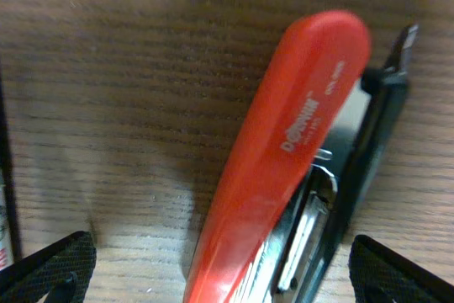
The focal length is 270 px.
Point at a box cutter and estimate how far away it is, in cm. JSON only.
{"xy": [282, 207], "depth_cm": 7.3}
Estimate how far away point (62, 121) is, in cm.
8.3
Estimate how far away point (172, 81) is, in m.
0.079
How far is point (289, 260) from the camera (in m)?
0.092
